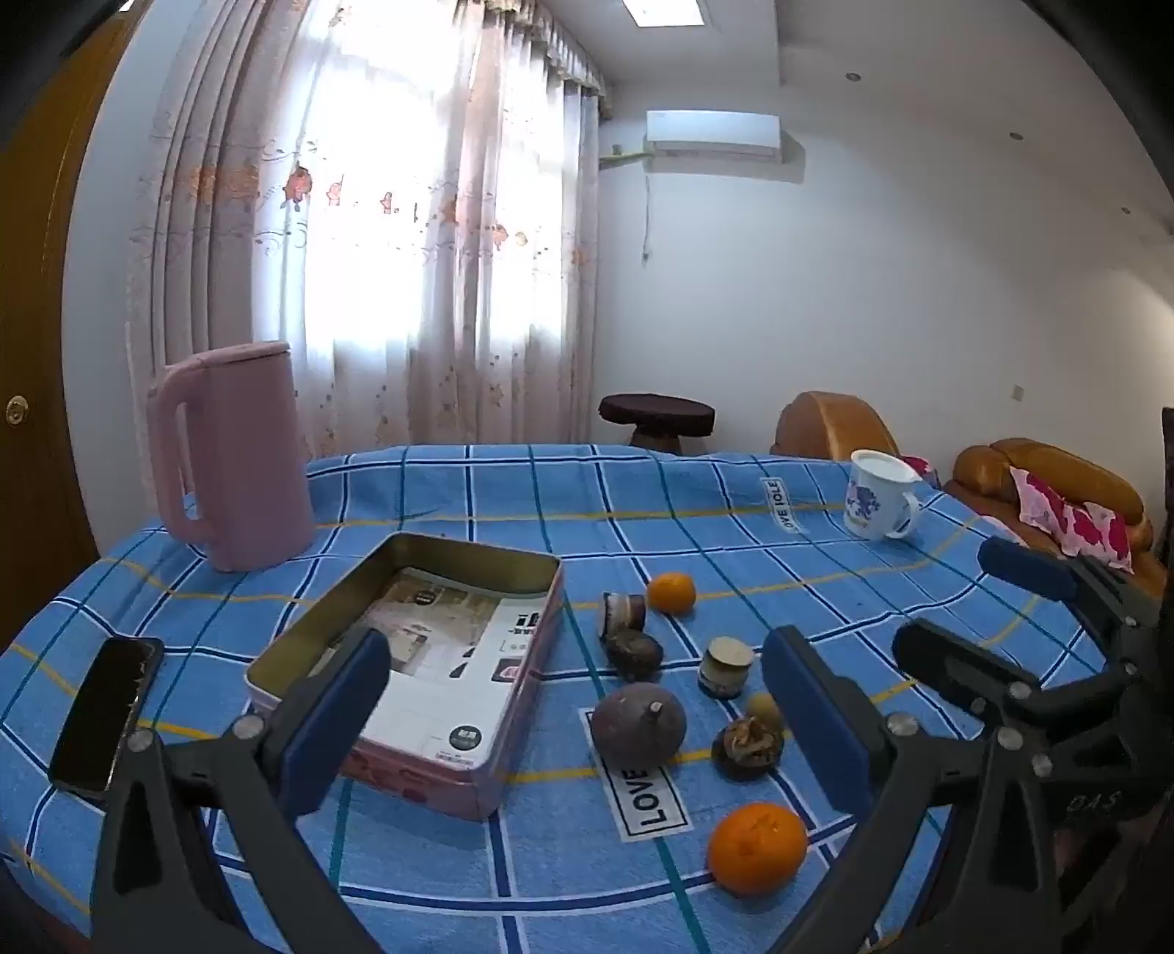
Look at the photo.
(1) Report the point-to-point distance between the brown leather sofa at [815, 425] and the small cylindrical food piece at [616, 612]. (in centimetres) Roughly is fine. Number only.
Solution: 147
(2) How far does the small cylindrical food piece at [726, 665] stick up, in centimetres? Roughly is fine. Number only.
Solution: 3
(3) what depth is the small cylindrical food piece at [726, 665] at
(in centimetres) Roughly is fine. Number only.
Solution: 26
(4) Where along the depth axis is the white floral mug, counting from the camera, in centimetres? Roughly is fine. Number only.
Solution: 47
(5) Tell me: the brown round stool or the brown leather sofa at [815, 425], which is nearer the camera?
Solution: brown leather sofa
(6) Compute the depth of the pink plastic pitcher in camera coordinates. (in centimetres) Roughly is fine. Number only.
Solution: 34
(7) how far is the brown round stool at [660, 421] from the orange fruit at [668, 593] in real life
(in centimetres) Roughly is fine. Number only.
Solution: 190
